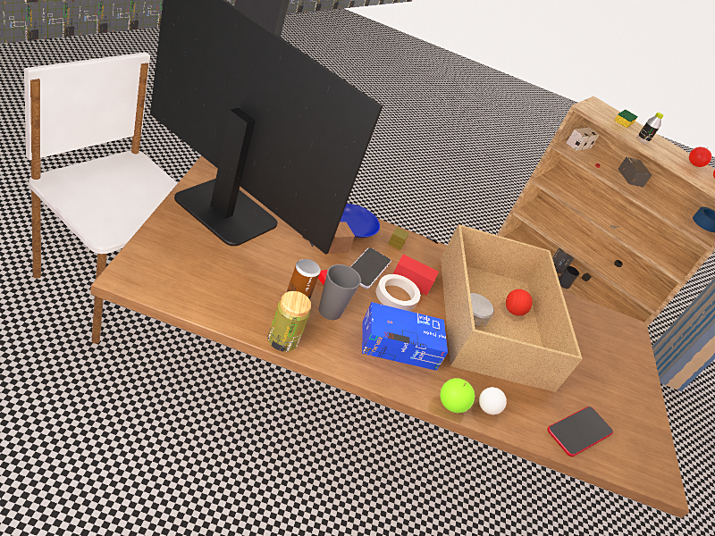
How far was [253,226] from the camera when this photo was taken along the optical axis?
5.165 feet

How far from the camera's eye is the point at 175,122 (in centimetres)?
158.2

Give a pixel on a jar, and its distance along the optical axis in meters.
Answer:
(289, 321), 1.260 meters

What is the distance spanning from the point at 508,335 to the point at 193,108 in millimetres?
931

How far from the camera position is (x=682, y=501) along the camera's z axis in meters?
1.360

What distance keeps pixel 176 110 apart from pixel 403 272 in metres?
0.675

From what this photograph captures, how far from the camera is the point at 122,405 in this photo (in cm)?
214.6

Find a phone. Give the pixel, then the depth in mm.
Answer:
(370, 266), 1602 mm

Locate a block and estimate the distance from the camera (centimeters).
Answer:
(416, 273), 157.4 centimeters

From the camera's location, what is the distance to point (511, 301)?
1.612 m

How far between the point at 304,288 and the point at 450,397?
1.216 feet

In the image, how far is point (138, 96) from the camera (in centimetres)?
224.8

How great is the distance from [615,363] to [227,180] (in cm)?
106.0

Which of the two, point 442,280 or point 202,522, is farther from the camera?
point 202,522

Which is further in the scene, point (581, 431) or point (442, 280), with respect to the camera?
point (442, 280)

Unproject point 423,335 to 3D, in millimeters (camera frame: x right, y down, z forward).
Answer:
(142, 145, 1394)

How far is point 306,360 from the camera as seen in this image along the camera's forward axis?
1327 mm

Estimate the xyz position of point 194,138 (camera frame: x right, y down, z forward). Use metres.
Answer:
(-0.394, -0.314, 1.561)

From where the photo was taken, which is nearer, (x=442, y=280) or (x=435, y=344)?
(x=435, y=344)

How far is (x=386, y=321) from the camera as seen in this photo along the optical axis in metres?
1.392

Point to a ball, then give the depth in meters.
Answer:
(492, 400), 1.338 meters
